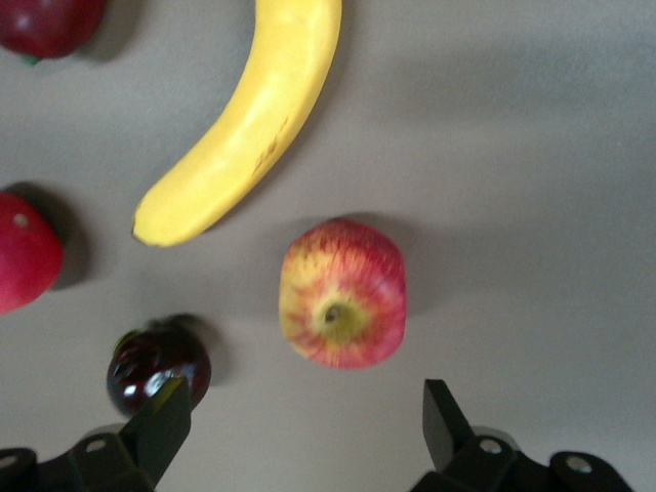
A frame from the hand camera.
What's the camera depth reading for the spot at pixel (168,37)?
In camera coordinates, the spot at pixel (168,37) has a depth of 8.2 inches.
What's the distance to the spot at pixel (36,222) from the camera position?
The spot at pixel (36,222) is at a depth of 9.2 inches.
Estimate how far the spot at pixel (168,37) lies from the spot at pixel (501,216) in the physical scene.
From the spot at pixel (501,216) to the spot at pixel (168,37) it is 8.1 inches.
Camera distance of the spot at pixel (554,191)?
In camera coordinates, the spot at pixel (554,191) has a depth of 8.4 inches.
